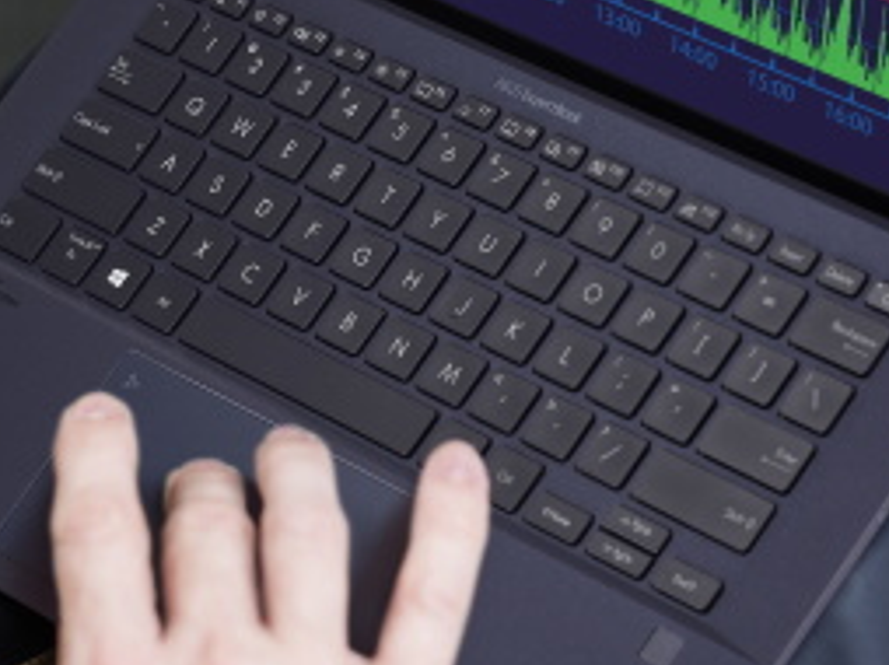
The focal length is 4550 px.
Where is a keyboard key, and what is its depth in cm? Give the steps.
Position in the image: (306, 376)
Endpoints: (190, 316), (421, 435)
Size in pixels = sqrt((421 - 190)^2 + (435 - 316)^2) = 260 px
Actual size ≈ 8.4 cm
Depth = focal length * actual size / size in pixels = 4550 * 8.4 / 260 = 147.0 cm
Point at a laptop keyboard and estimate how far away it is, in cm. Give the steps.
Position in the image: (456, 285)
Endpoints: (71, 117), (827, 439)
Size in pixels = sqrt((827 - 71)^2 + (439 - 117)^2) = 822 px
Actual size ≈ 26.6 cm
Depth = focal length * actual size / size in pixels = 4550 * 26.6 / 822 = 147.2 cm
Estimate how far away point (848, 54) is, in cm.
144.6
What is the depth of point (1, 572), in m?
1.468
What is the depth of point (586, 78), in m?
1.507
